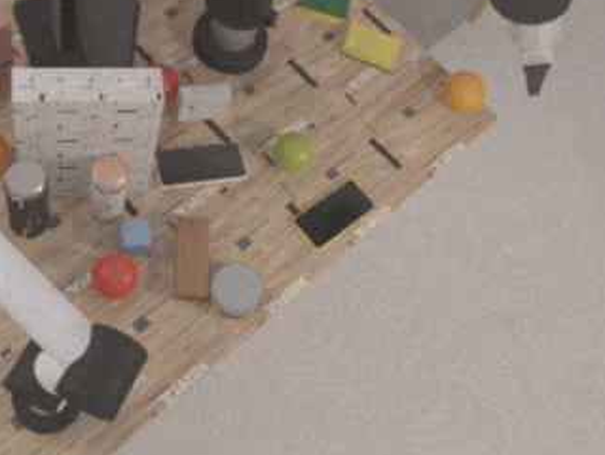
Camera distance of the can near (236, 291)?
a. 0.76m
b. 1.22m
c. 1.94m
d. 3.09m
b.
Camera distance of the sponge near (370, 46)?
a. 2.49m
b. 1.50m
b.
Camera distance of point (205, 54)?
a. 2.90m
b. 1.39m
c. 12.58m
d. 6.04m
b.
